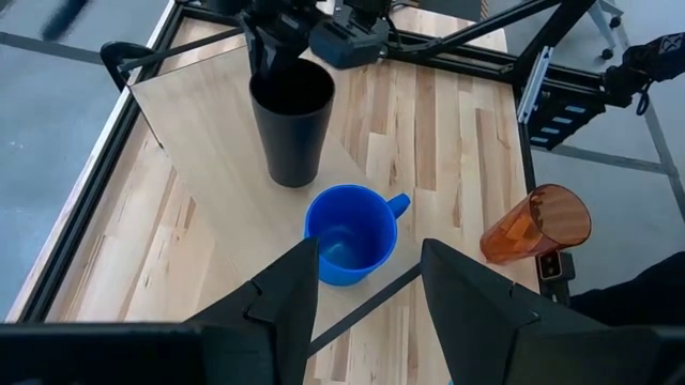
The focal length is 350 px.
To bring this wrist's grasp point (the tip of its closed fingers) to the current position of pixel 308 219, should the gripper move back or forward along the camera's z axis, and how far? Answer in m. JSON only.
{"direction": "forward", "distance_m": 0.204}

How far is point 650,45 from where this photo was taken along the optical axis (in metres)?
0.701

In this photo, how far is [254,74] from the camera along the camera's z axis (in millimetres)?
328

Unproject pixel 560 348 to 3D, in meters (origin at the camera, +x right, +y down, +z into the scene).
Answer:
(0.031, 0.022, 0.050)

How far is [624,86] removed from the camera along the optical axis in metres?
0.762

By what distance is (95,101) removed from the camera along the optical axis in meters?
1.639

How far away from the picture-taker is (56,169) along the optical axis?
1475 mm

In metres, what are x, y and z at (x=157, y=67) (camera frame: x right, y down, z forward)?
(-0.344, -0.235, 0.633)

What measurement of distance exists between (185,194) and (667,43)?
0.939m

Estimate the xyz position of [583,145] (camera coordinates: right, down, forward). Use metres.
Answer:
(1.413, -0.293, 2.032)

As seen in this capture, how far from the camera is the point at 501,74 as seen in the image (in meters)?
0.762

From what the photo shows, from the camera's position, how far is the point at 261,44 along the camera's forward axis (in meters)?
0.306

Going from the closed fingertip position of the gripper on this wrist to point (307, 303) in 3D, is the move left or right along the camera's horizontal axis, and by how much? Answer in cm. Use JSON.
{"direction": "left", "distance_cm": 1.9}

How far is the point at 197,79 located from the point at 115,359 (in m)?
0.502

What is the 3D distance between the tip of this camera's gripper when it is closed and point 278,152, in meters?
0.273

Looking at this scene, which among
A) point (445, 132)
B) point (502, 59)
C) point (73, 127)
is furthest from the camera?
point (73, 127)

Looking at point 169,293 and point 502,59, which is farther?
point 502,59

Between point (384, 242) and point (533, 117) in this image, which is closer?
point (384, 242)

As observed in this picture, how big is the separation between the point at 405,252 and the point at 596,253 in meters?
1.805

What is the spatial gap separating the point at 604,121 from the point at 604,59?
1.745ft

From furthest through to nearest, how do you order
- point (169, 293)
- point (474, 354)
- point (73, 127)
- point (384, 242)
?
1. point (73, 127)
2. point (169, 293)
3. point (384, 242)
4. point (474, 354)

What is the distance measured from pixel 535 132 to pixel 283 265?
0.982m

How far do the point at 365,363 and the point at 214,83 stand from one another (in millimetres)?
438

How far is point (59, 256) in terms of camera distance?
47.1 cm

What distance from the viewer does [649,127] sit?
85.99 inches

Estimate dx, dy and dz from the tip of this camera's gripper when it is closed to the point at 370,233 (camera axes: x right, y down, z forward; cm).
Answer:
(1.8, 2.2, 26.4)

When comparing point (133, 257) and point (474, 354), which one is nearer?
point (474, 354)
